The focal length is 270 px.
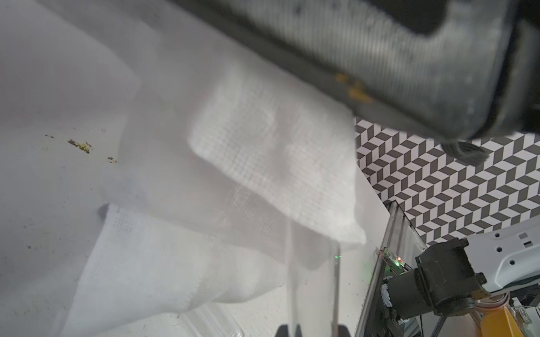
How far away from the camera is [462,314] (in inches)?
13.03

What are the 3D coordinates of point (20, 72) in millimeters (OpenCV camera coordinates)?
(-195, -70, 236)

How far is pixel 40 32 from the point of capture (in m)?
0.265

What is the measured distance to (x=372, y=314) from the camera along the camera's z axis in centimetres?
37.0

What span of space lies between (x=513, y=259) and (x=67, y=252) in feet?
1.426

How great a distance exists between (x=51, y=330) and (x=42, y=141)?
4.94 inches

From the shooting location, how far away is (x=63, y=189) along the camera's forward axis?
0.697ft

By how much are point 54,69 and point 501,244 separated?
19.73 inches

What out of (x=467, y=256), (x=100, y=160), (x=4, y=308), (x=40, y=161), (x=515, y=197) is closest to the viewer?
(x=4, y=308)

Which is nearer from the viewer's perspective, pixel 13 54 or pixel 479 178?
pixel 13 54

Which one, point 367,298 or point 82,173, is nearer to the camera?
point 82,173

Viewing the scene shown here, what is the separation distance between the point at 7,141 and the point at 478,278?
1.550 ft

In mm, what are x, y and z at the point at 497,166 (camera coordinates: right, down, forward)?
(505, -6, 553)

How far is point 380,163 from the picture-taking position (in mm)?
682

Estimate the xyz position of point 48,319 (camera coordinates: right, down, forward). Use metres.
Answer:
(-0.132, 0.085, 0.172)

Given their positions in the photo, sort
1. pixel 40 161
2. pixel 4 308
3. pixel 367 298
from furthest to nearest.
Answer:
pixel 367 298 → pixel 40 161 → pixel 4 308

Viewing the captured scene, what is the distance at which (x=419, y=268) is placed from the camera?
0.382 meters

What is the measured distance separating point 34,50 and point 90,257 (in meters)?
0.177

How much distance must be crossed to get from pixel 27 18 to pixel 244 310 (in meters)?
0.312

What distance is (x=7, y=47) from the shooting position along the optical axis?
0.240 m

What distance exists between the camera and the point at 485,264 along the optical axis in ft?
1.012

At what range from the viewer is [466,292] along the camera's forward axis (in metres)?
0.310

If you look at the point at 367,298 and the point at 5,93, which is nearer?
the point at 5,93
